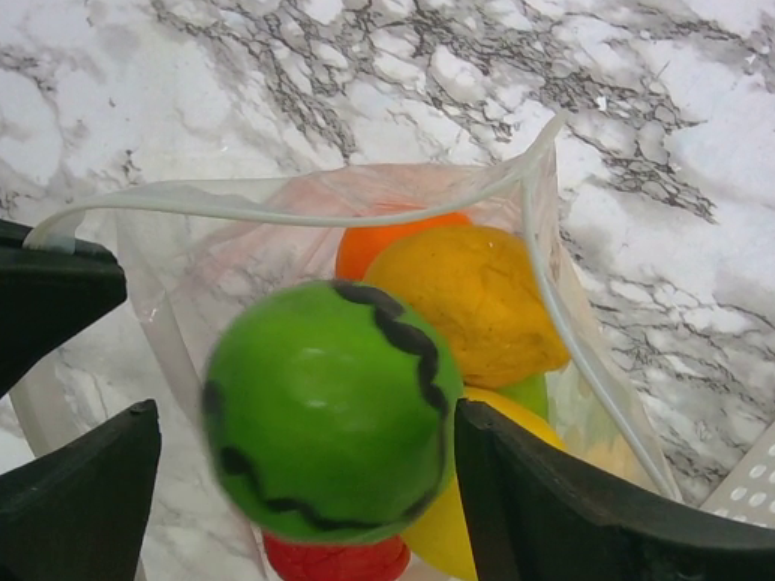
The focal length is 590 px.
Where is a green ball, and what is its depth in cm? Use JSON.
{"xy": [333, 391], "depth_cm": 15.2}
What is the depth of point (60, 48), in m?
0.359
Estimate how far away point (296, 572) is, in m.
0.240
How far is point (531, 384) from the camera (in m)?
0.246
